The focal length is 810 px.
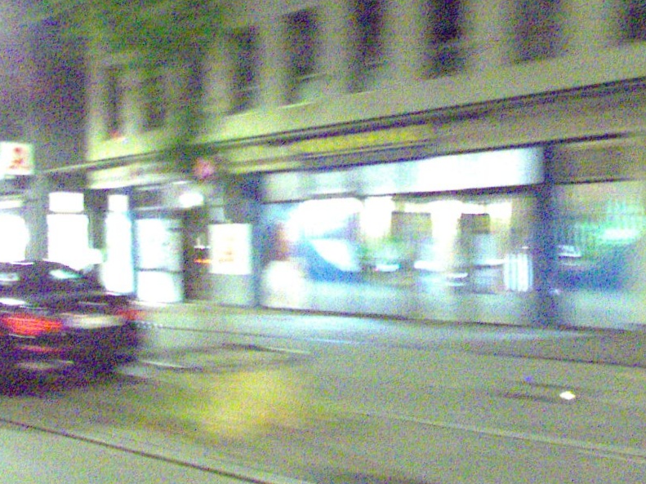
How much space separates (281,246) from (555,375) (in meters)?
9.06

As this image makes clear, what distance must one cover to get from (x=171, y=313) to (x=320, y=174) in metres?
7.13

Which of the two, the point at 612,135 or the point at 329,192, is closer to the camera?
the point at 612,135

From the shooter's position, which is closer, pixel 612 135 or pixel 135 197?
pixel 612 135

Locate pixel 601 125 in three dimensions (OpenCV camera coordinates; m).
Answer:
(4.11, -1.68, 12.08)

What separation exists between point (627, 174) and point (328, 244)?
743cm

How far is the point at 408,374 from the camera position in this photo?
931 cm

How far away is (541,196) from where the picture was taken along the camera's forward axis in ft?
42.3

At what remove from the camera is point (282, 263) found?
56.5ft

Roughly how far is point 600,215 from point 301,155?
5.12m

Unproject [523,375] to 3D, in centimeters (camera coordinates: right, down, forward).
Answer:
(222, 144, 904)

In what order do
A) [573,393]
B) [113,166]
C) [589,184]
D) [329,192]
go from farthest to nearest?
[113,166] > [329,192] > [589,184] > [573,393]

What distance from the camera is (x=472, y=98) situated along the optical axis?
44.6 feet

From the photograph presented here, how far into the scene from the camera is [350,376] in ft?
30.8

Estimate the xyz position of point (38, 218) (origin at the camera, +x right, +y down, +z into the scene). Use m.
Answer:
(-7.34, -0.59, 20.99)

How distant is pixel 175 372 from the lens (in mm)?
10223

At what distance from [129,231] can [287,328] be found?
7.65 metres

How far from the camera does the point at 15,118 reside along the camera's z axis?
73.3 feet

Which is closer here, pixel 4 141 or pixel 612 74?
pixel 612 74

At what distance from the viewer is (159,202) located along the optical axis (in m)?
23.7

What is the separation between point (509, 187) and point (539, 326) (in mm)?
2274

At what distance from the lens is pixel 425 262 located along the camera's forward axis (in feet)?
51.2

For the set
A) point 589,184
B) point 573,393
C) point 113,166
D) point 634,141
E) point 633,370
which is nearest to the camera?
point 573,393
